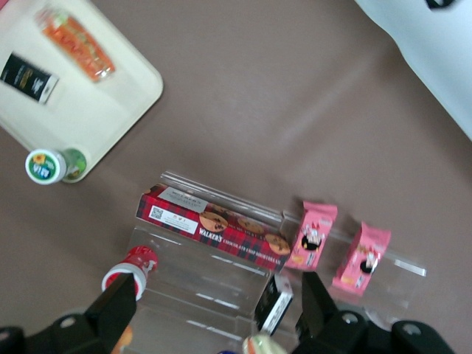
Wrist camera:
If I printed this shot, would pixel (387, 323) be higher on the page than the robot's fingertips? No.
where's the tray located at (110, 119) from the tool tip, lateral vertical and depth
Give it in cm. 22.3 centimetres to the left, 11.2 centimetres up, 37.1 centimetres forward.
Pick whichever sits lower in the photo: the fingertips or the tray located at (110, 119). The fingertips.
